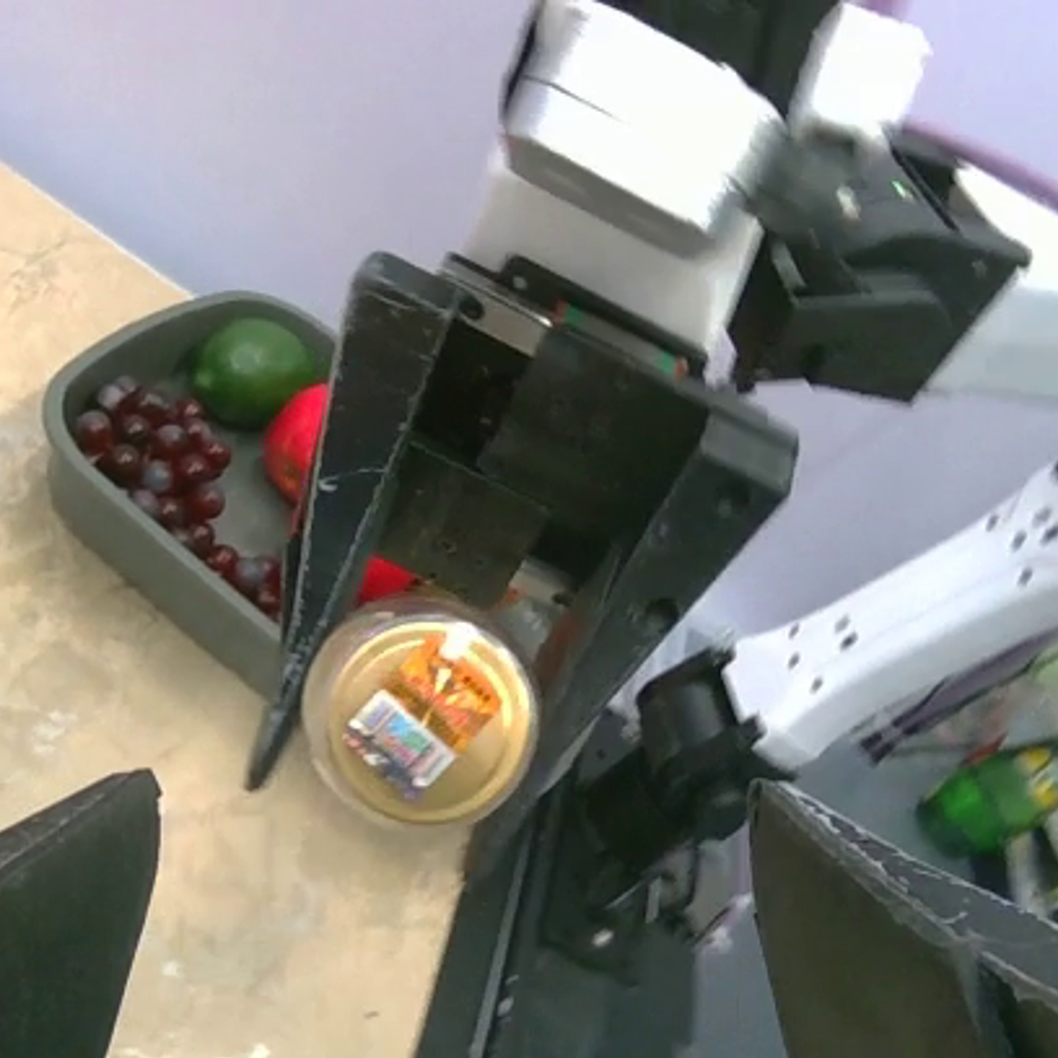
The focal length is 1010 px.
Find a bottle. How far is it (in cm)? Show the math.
Location: (997, 797)
Opposite edges: (1012, 748), (1050, 810)
Size in pixels = sqrt((1050 - 1012)**2 + (810 - 748)**2) = 73 px
Physical size ~ 5.6 cm
Depth = focal length * physical size / size in pixels = 1010 * 5.6 / 73 = 77.5 cm
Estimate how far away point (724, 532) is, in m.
0.217
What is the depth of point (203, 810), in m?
0.499
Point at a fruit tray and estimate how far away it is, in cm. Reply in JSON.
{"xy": [151, 351], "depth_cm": 59.9}
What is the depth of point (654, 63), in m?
0.162
